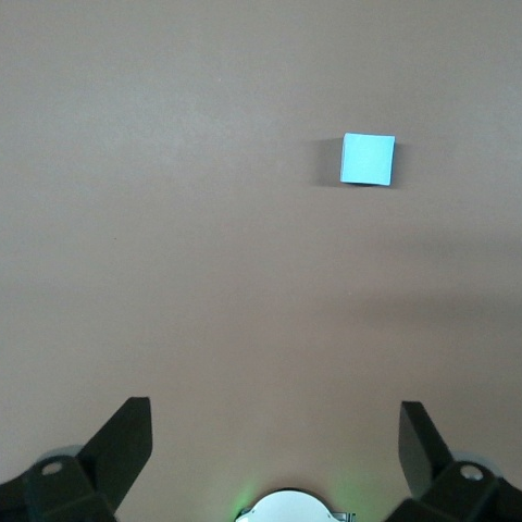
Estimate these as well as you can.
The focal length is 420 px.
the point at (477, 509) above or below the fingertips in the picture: Below
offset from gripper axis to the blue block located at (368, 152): Right: 9 cm; up: 17 cm
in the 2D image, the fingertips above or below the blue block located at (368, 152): Below
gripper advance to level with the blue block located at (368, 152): 38 cm
